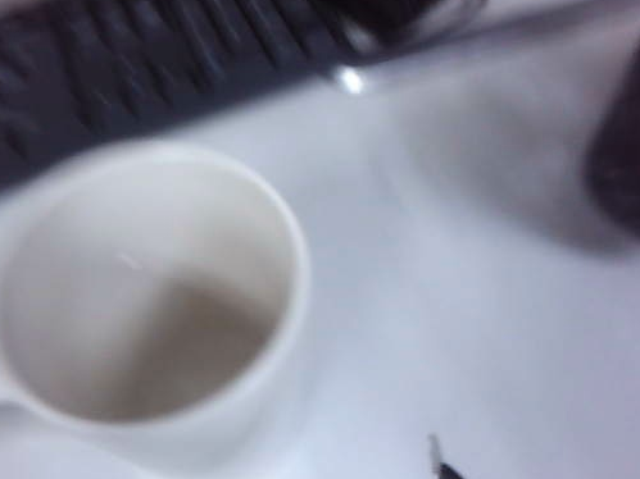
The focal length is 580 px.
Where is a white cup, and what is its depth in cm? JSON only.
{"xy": [150, 283], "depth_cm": 21.7}
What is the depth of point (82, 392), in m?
0.18
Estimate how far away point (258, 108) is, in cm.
33.6
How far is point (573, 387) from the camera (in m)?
0.24
